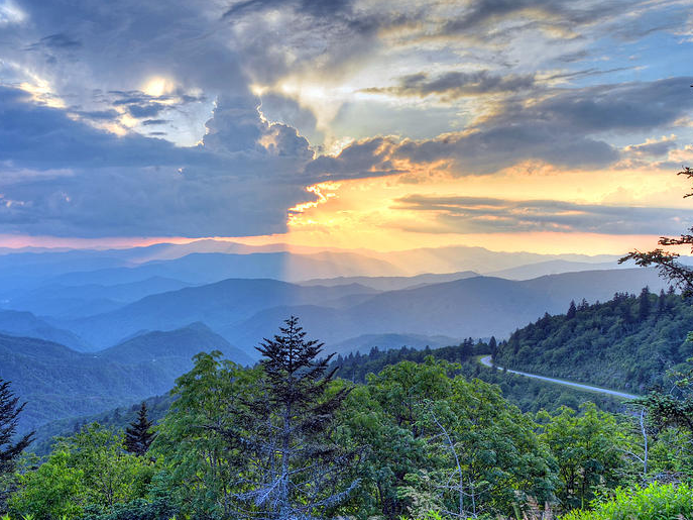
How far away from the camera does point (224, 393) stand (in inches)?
810

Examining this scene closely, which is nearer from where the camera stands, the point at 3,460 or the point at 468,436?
the point at 468,436

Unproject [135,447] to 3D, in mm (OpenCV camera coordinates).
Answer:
(-25637, 22710, 48780)

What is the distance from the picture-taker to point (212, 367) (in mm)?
20558

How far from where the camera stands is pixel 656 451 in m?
18.2

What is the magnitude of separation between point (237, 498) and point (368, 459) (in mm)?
6372

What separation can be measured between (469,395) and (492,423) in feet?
6.17

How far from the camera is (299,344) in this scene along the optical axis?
20.0m

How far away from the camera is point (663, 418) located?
13499 mm

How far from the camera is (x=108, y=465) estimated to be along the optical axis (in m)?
29.9

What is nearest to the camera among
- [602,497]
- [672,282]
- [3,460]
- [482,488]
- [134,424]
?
[602,497]

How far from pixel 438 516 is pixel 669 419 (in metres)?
9.95

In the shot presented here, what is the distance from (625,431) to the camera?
76.4 ft

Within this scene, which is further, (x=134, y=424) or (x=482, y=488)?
(x=134, y=424)

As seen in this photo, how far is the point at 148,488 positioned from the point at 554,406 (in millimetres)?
67268

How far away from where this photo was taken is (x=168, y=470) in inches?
781

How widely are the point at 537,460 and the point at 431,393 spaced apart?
589 cm

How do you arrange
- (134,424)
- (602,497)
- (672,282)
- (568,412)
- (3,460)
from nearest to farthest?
(602,497) < (672,282) < (568,412) < (3,460) < (134,424)

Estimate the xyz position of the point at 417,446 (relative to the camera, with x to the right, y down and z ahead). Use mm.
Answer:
(3055, 8363, 19135)

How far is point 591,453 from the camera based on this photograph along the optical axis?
22.8m

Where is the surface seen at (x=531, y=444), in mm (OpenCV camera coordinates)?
(8699, 8843, 20921)

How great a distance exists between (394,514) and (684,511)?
596 inches

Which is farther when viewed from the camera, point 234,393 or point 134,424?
point 134,424
